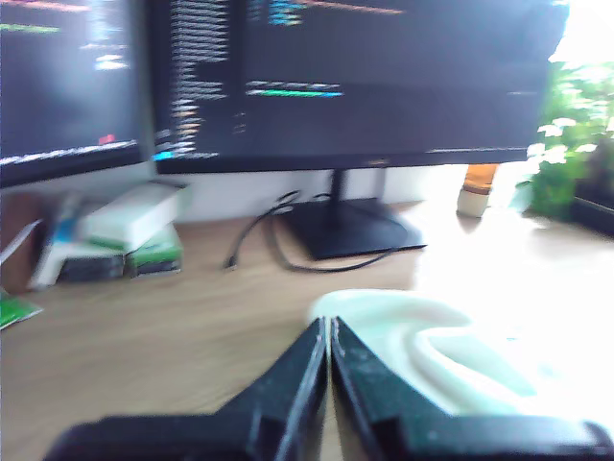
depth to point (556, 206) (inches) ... 28.8
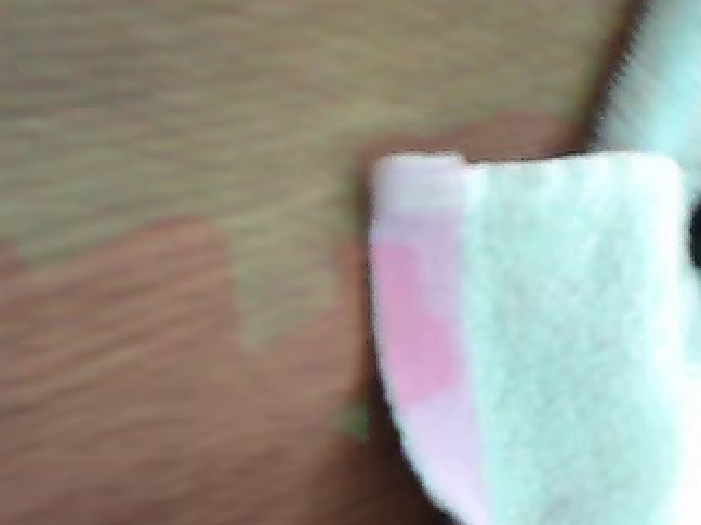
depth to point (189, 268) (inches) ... 4.6
